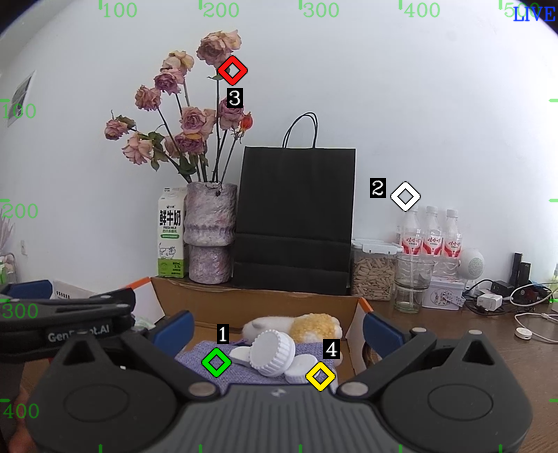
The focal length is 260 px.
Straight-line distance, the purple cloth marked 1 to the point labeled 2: 589 mm.
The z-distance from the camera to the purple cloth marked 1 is 223 mm.
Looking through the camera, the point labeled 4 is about 184 mm away.
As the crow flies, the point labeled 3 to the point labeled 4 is 781 mm.
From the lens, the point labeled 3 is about 616 mm away.
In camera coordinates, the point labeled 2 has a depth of 599 mm.
